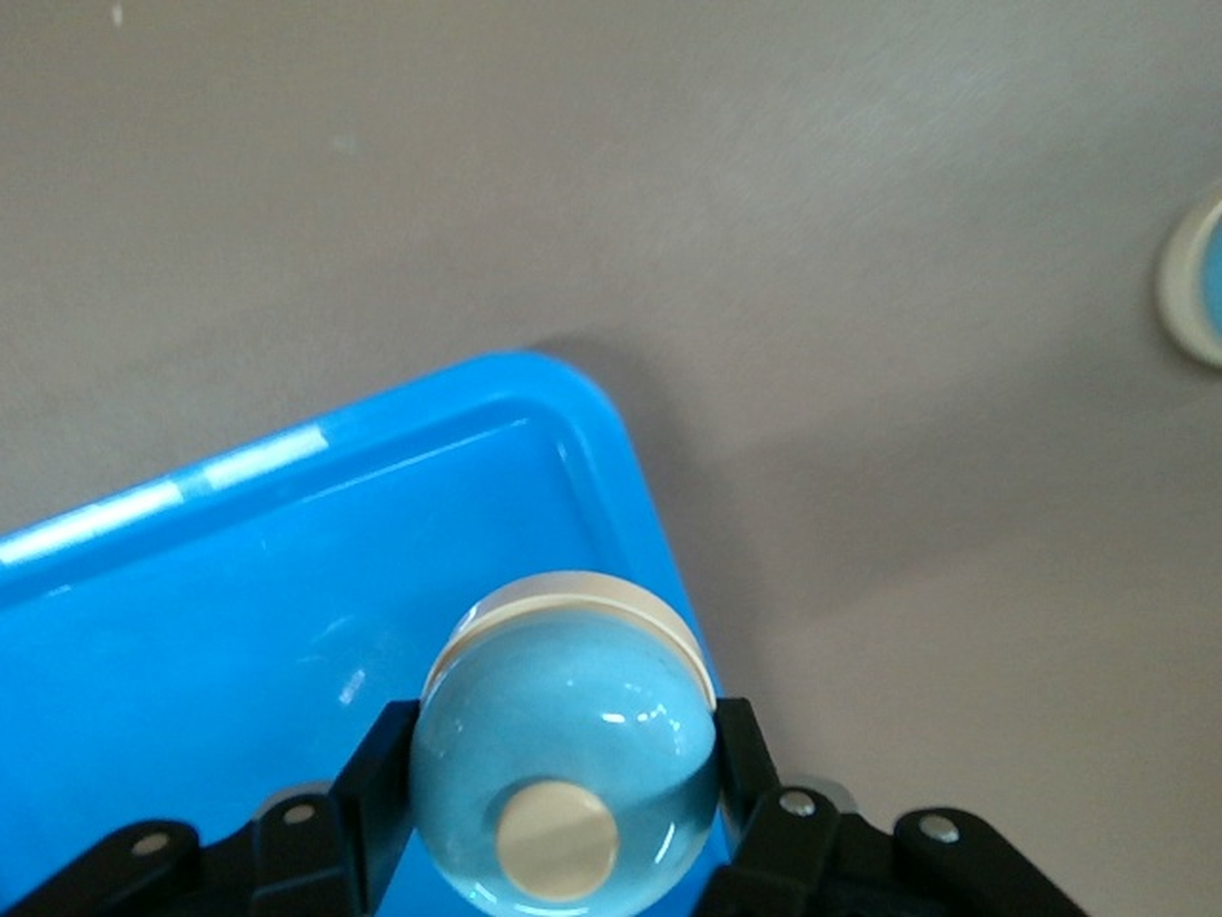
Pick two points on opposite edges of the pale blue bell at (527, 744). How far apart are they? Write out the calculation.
Real size ≈ 5.3 cm
Edges: (413, 744), (715, 744)
Apparent size = 715 − 413 = 302 px
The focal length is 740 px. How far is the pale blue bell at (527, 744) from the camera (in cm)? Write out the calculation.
Distance = focal length × real size ÷ apparent size = 740 × 5.3 ÷ 302 = 13.0 cm
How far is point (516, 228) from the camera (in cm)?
24.3
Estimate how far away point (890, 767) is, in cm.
27.5
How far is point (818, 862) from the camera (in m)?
0.098
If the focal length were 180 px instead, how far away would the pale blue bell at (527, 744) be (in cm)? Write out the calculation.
Distance = focal length × real size ÷ apparent size = 180 × 5.3 ÷ 302 = 3.2 cm
